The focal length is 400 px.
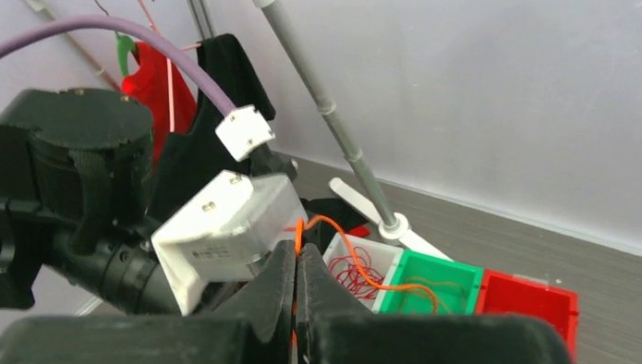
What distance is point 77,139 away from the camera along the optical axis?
173 millimetres

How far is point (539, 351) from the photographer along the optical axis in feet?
0.11

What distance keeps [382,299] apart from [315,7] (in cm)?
52.6

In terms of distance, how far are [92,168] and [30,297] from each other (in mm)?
102

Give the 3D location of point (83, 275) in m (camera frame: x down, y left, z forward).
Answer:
(0.053, 0.133, 0.215)

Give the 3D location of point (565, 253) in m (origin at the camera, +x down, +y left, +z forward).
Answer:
(0.123, -0.416, 0.690)

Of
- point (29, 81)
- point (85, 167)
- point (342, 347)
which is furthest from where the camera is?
point (29, 81)

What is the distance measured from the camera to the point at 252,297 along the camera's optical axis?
3.53 inches

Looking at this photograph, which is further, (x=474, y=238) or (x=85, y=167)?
(x=474, y=238)

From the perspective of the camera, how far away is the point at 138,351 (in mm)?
31

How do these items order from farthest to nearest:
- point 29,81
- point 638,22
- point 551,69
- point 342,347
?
point 29,81 > point 551,69 > point 638,22 > point 342,347

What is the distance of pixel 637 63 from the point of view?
539 millimetres

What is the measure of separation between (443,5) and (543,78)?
18.5 cm

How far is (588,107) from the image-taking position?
0.60 meters

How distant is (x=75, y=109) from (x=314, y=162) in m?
0.82

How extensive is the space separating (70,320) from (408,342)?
0.03 m

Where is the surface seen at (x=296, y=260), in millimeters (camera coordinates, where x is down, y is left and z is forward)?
(24, 7, 121)

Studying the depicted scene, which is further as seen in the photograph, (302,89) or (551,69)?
(302,89)

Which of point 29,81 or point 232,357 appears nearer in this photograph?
point 232,357

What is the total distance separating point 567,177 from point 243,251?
2.251ft

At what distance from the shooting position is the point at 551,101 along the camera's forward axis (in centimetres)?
62.4

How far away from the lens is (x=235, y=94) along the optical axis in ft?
2.24

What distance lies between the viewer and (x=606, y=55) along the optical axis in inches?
21.72
